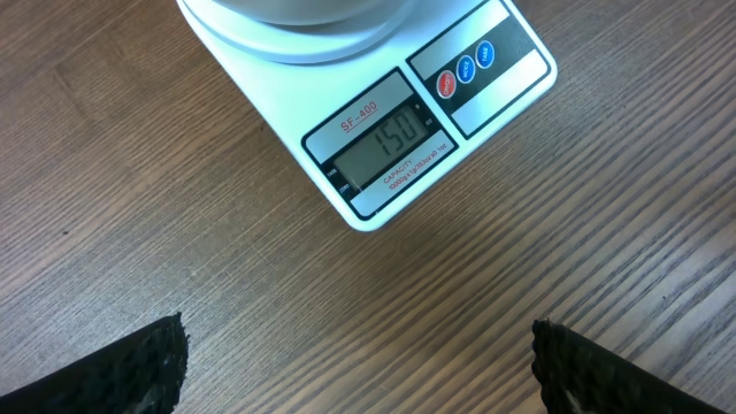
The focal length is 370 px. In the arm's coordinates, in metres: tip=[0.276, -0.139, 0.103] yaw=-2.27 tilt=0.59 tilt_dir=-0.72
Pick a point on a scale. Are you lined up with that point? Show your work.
Scale: pixel (382, 90)
Where the gripper would land: (364, 294)
Offset right in the image ≈ 0.007 m
Offset up in the image ≈ 0.109 m
Image right, in the arm's axes = (cos(yaw), sin(yaw)) = (cos(-2.27), sin(-2.27)) = (-0.644, -0.765)
Image up, in the arm's axes = (-sin(yaw), cos(yaw)) = (0.765, -0.644)
Move = offset right * image right + offset up * image up = 0.007 * (-0.644, -0.765) + 0.109 * (0.765, -0.644) = (0.079, -0.076) m
New position = tip + move = (0.276, -0.139) + (0.079, -0.076) = (0.355, -0.215) m
Distance to move = sqrt(0.079^2 + (-0.076)^2) = 0.110 m
Lined up (within 0.02 m)? 0.110 >= 0.02, so no
